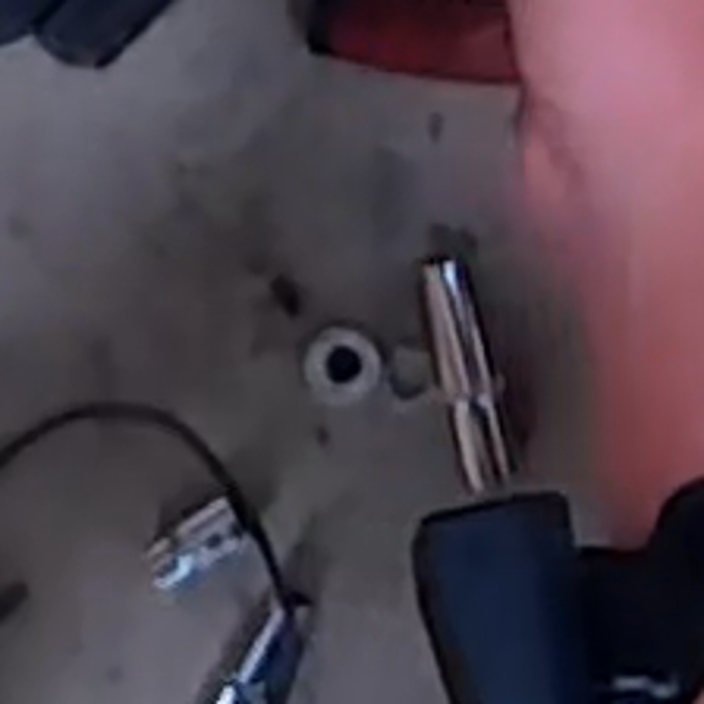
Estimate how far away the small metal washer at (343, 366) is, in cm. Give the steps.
Endpoints: (342, 324), (342, 408)
Real span ≈ 2.9 cm
Span in the image = 408 − 324 = 84 px
Focal length ≈ 2090 px
Distance from the camera = focal length × real span / span in the image = 2090 × 2.9 / 84 = 72.2 cm
